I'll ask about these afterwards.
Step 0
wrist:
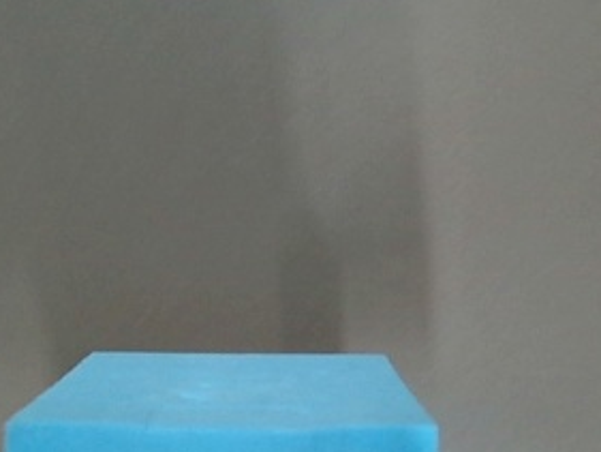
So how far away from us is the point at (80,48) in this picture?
About 19.9cm.

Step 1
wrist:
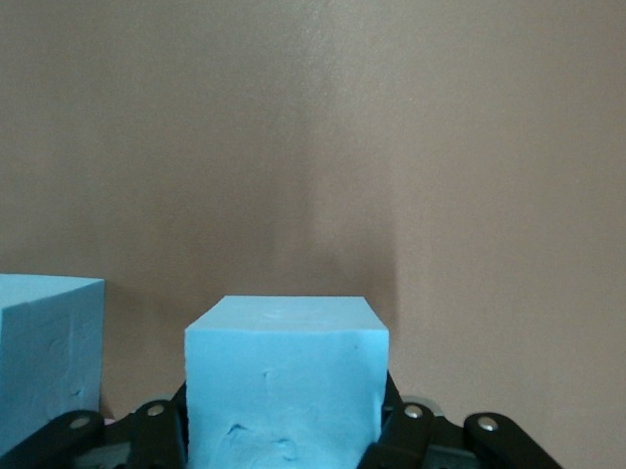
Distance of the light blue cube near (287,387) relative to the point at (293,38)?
About 14.2cm.

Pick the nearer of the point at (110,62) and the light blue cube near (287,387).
The light blue cube near (287,387).

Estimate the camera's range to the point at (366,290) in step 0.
About 20.4cm.

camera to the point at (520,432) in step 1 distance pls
About 9.3cm.

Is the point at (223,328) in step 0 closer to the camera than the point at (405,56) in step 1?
No.

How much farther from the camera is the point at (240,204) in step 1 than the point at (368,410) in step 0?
5.0cm.

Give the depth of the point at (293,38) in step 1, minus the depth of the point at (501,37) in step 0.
-3.4cm.

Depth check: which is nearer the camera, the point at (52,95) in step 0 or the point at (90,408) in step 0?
The point at (90,408) in step 0.

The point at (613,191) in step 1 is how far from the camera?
About 18.0cm.

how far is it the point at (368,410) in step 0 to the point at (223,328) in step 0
About 8.7cm.

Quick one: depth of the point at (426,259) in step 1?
About 17.5cm.

